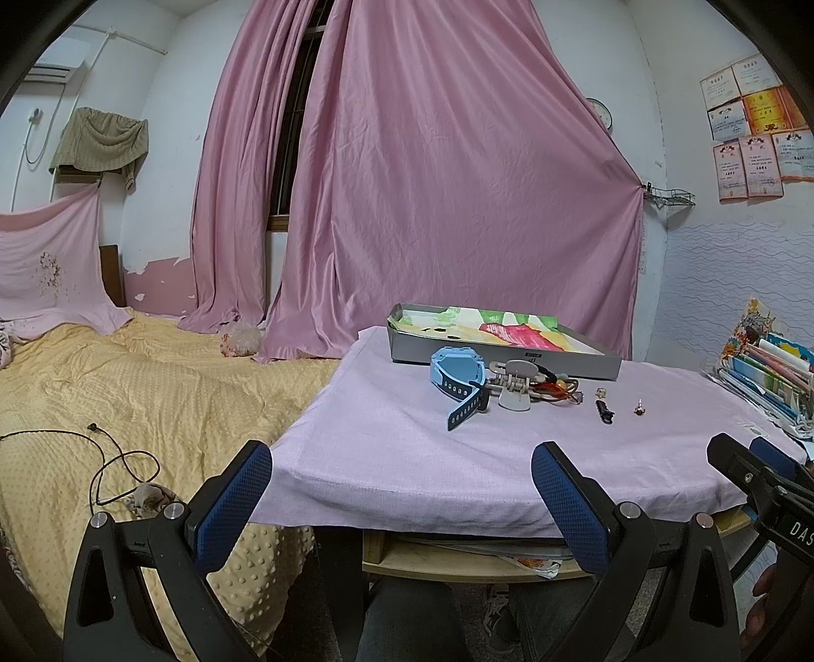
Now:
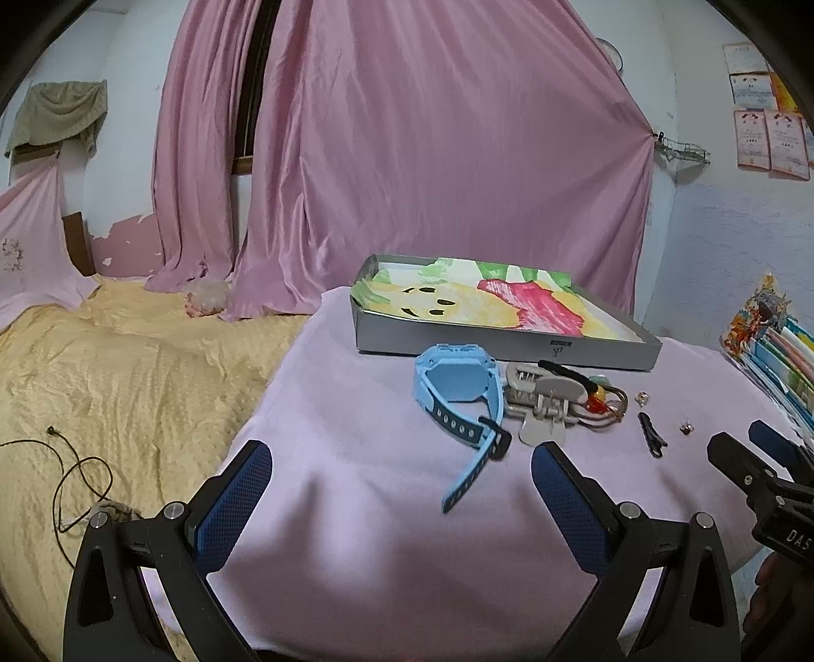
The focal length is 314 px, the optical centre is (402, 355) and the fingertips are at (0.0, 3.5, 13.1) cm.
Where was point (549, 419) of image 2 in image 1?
[517, 391]
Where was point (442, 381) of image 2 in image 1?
[448, 367]
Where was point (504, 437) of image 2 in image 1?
[484, 391]
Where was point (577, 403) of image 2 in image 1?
[541, 386]
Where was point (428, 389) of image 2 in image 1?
[439, 370]
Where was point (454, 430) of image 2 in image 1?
[454, 393]
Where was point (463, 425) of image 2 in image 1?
[460, 388]
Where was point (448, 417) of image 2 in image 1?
[451, 384]
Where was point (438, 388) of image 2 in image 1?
[445, 370]
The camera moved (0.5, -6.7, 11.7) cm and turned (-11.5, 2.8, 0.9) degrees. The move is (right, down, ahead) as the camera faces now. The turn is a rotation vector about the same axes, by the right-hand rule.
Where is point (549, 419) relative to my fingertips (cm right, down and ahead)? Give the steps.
Match in image 1: (517, 391)
Lens distortion: small
Without the rotation = (517, 391) rotated by (11.5, -2.8, -0.9) degrees = (500, 326)
Disparity in y = 326 - 419 = -93 px
Pixels from centre = 326 - 355 = -29 px
Depth = (focal length · move down - pixels from centre · move ahead) / disparity = (314 · (-6.7) - (-29) · 11.7) / (-93) = (-2103.8 - (-339.3)) / (-93) = -1764.5 / (-93) = 19.0 cm
Right of the camera ≈ 9.8 cm
Down from the camera ≈ 4.2 cm
Offset = (right, down, depth) - fingertips = (9.8, 4.2, 19.0) - (0.0, 3.5, 13.1) = (9.8, 0.7, 5.9) cm
Between the fingers? no
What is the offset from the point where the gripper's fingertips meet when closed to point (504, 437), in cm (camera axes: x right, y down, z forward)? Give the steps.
Match in image 1: (484, 391)
Lens distortion: small
Without the rotation = (484, 391) rotated by (11.5, -2.8, -0.9) degrees = (468, 327)
Disparity in y = 327 - 437 = -110 px
Pixels from centre = 327 - 355 = -28 px
Depth = (focal length · move down - pixels from centre · move ahead) / disparity = (314 · (-6.7) - (-28) · 11.7) / (-110) = (-2103.8 - (-327.6)) / (-110) = -1776.2 / (-110) = 16.1 cm
Right of the camera ≈ 5.6 cm
Down from the camera ≈ 4.5 cm
Offset = (right, down, depth) - fingertips = (5.6, 4.5, 16.1) - (0.0, 3.5, 13.1) = (5.6, 1.0, 3.0) cm
Between the fingers? no
